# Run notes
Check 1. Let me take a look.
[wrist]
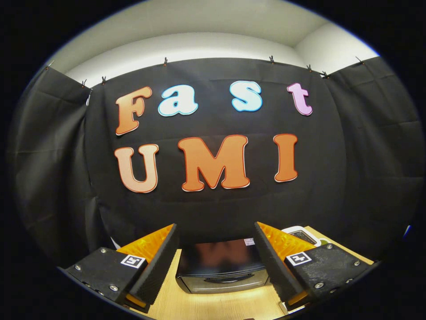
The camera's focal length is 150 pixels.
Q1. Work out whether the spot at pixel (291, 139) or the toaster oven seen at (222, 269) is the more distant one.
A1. spot at pixel (291, 139)

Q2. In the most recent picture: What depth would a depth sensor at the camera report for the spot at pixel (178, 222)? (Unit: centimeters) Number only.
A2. 71.8

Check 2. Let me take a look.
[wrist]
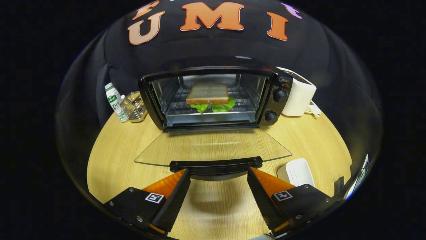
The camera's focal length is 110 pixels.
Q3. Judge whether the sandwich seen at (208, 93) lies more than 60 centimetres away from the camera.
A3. no

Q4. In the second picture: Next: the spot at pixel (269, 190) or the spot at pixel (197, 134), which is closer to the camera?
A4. spot at pixel (269, 190)

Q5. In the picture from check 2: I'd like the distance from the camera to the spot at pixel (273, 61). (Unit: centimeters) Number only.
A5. 54.5

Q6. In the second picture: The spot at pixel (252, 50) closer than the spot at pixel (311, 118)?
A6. no

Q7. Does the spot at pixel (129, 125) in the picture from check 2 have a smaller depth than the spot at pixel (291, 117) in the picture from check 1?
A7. yes

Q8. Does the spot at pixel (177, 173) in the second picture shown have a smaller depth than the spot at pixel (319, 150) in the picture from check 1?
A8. yes

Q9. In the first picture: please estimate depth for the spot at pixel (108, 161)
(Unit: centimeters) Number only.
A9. 73.3

